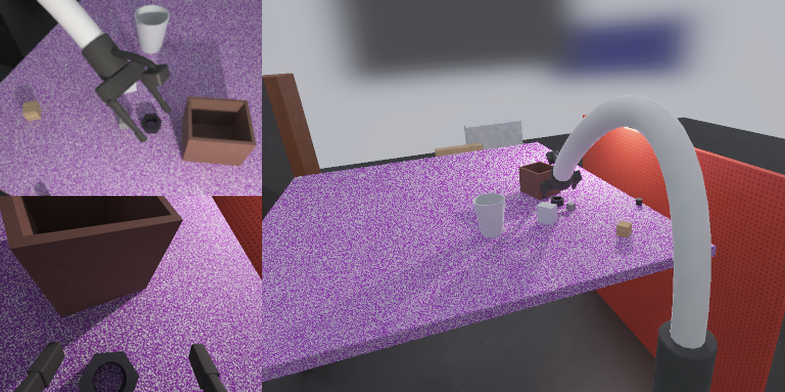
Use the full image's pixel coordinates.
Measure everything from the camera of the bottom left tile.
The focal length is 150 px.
The front-to-back separation from the bin at (x=89, y=252) back to pixel (x=206, y=333) is 7.7 cm.
The nearer to the camera, of pixel (x=149, y=258) and pixel (x=258, y=345), is pixel (x=149, y=258).
The distance between the lens and pixel (x=109, y=327) is 14.4 cm.
Seen from the camera, pixel (x=235, y=346) lies at a depth of 15.9 cm.
When pixel (x=99, y=329) and pixel (x=237, y=269) are compared by distance to the camera, the closer is pixel (x=99, y=329).
